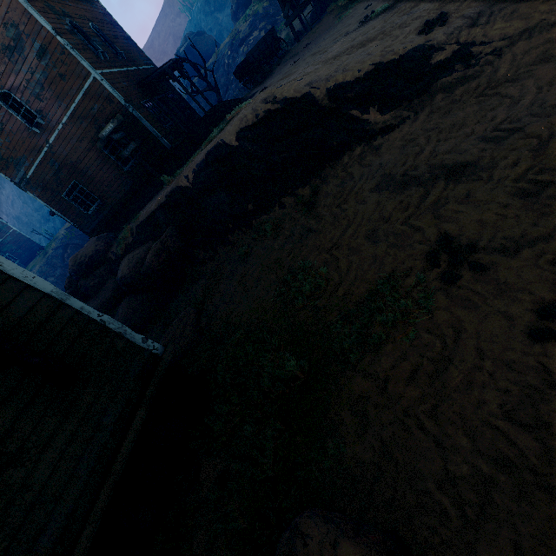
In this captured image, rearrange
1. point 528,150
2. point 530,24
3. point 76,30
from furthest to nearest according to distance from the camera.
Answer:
1. point 76,30
2. point 530,24
3. point 528,150

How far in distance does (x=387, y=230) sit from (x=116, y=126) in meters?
13.0

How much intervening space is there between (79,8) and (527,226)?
21.4m

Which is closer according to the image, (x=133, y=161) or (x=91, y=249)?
(x=91, y=249)

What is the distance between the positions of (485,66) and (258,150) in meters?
5.47

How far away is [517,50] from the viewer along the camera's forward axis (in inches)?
196

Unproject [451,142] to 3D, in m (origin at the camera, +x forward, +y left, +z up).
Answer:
(4.80, -2.99, 2.33)

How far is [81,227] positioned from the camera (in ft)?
55.3

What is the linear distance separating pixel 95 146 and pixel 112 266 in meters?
6.61

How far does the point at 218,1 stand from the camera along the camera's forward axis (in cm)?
5234

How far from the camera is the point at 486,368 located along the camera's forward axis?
247 centimetres

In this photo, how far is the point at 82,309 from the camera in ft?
13.4

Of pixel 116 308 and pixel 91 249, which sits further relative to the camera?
pixel 91 249

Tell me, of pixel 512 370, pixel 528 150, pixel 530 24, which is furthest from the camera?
pixel 530 24

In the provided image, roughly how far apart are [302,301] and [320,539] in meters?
3.06

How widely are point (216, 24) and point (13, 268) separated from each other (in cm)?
7088

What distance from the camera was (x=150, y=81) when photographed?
48.3 feet

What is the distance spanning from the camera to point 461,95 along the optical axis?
18.0 feet

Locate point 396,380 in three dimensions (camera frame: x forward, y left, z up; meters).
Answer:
(2.93, -1.25, -1.07)

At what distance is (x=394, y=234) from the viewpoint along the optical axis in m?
4.34

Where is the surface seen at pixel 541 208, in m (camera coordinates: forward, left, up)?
(3.05, -2.89, 0.77)

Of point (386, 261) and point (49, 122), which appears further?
point (49, 122)

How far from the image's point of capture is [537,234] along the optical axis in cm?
288
